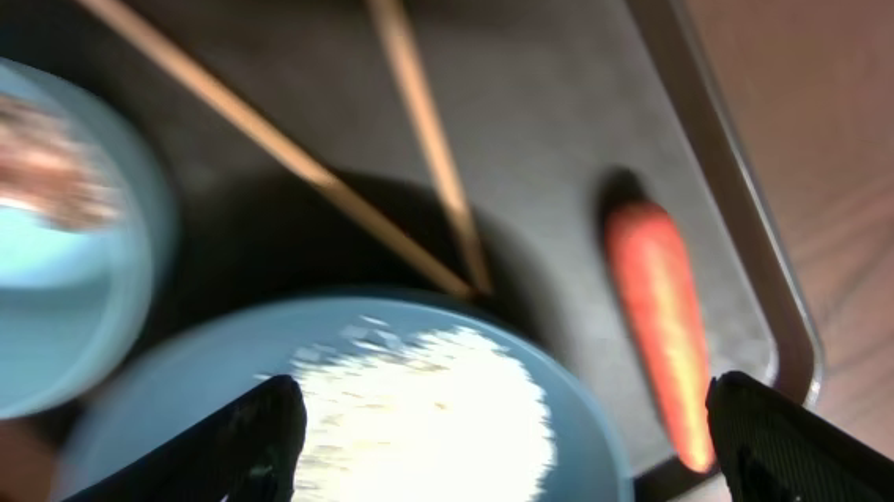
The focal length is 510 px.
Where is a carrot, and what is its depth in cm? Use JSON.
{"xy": [649, 257], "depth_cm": 19.2}
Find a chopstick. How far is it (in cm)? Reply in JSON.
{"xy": [271, 140], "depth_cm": 18.7}
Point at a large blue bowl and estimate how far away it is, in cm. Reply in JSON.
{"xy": [197, 373], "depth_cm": 19.3}
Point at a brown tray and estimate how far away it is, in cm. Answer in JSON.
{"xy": [554, 85], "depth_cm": 19.5}
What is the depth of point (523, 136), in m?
0.200
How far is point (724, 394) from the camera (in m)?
0.090
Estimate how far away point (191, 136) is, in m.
0.185
